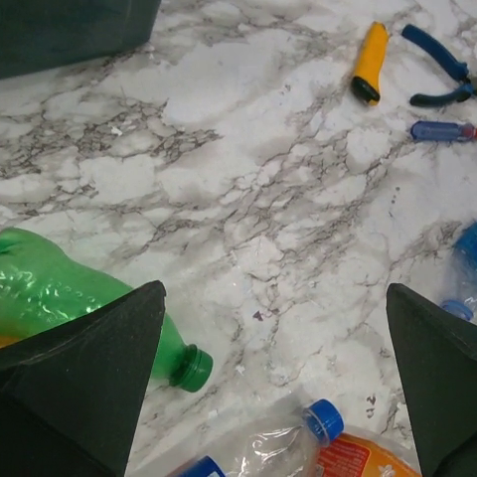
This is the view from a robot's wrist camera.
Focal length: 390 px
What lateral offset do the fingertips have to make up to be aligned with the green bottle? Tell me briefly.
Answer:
Looks like 0.143 m to the left.
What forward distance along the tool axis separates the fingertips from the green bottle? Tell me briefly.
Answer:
The green bottle: 0.040 m.
